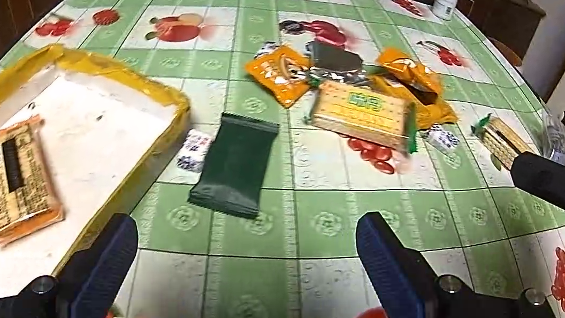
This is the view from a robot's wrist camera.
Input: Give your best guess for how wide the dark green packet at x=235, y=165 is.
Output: 5.0 cm
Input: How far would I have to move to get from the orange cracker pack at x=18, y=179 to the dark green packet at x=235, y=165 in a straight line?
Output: 17.4 cm
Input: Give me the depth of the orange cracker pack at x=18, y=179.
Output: 21.0 cm
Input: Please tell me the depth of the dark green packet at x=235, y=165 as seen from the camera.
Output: 25.6 cm
